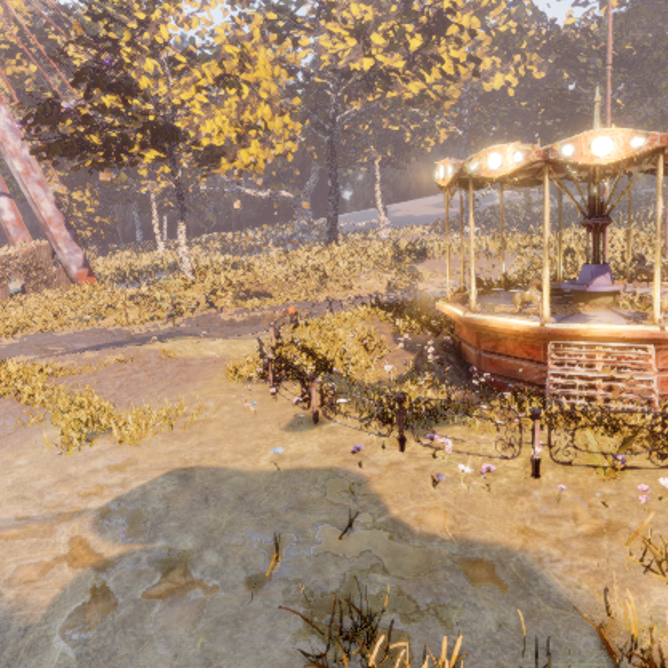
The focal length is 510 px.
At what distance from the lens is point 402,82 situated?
38.8m

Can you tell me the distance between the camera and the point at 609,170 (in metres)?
15.0

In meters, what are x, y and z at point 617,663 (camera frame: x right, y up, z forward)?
(2.20, -2.57, 4.37)

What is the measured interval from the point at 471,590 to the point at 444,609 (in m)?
0.41

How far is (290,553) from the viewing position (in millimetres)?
6253

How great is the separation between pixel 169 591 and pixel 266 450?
3.42 meters

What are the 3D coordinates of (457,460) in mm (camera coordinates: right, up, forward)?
(1881, -1931, 8248)

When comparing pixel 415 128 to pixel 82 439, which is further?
pixel 415 128

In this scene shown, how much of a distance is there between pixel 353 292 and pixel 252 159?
984cm

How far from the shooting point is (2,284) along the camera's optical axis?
32330 mm

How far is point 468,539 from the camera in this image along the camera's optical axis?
6403mm

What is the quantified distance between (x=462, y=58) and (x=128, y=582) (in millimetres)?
38333

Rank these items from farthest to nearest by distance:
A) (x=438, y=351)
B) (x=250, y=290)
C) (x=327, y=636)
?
1. (x=250, y=290)
2. (x=438, y=351)
3. (x=327, y=636)

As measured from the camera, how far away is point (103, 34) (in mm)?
24176

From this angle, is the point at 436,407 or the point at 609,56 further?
the point at 609,56

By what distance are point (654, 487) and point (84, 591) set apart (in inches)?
287

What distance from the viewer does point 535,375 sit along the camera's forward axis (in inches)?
462

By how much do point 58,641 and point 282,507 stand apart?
9.85ft

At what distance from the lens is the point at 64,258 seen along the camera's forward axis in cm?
3310

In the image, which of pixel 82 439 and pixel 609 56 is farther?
pixel 609 56

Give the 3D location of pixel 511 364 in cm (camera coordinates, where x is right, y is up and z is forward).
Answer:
(406, -66, 1220)

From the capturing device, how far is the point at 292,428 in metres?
9.79

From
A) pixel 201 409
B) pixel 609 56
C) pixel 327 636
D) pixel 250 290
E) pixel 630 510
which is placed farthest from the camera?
pixel 250 290
